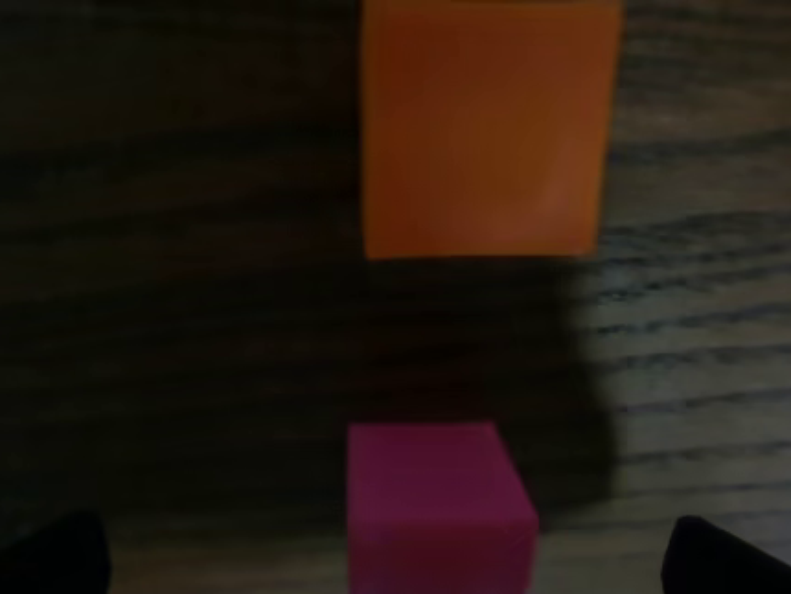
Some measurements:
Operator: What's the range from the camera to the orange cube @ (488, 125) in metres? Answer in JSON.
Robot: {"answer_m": 0.061}
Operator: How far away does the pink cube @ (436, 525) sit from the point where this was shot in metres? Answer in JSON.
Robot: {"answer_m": 0.078}
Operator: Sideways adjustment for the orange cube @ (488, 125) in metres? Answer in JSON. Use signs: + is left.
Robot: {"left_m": -0.011}
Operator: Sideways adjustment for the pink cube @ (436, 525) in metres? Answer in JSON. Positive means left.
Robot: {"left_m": -0.008}
